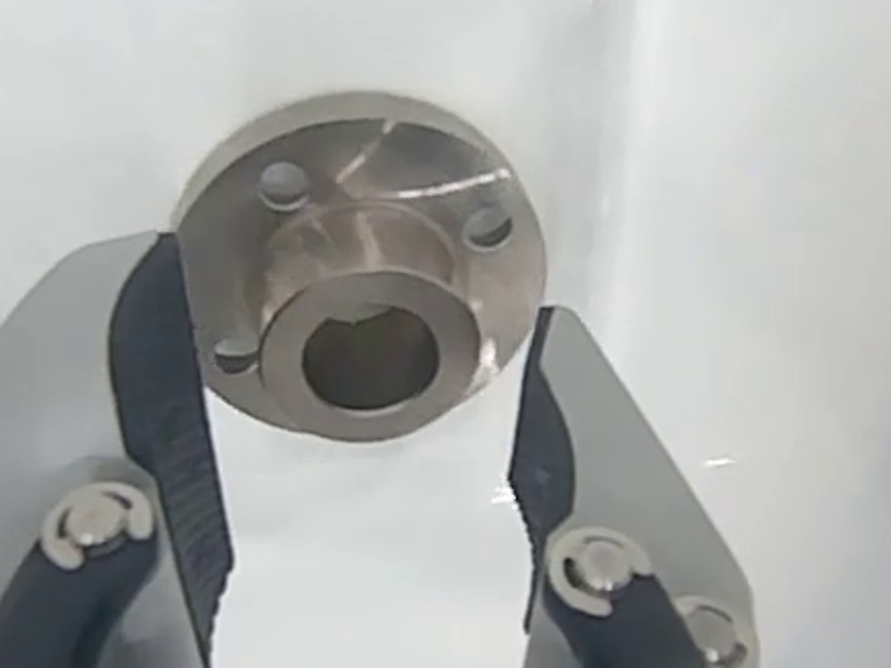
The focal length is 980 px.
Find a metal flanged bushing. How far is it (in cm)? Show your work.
Position in the image: (361, 243)
Edge pixels: (334, 96), (396, 437)
Apparent size = √((396 − 334)² + (437 − 96)²) = 347 px
Real size ≈ 5.1 cm
Distance from the camera = focal length × real size / apparent size = 980 × 5.1 / 347 = 14.4 cm
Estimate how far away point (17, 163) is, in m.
0.138
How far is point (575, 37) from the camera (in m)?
0.136
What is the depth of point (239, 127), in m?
0.139
